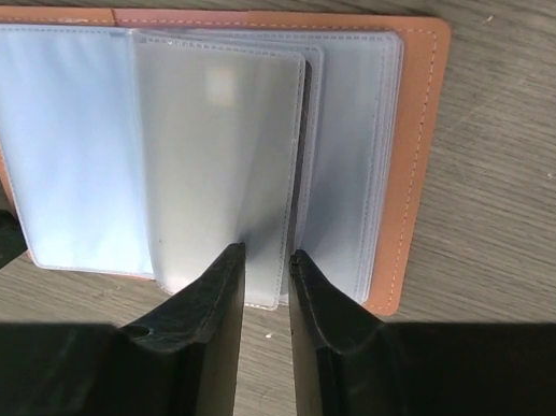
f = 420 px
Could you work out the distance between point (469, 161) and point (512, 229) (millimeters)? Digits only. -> 30
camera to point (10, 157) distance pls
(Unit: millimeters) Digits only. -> 152
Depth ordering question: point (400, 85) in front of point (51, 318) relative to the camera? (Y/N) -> Y
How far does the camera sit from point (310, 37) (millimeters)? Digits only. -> 123
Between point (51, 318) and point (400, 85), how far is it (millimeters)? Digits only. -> 189
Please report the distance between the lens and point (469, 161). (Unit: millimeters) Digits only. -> 135
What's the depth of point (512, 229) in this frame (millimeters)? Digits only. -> 143
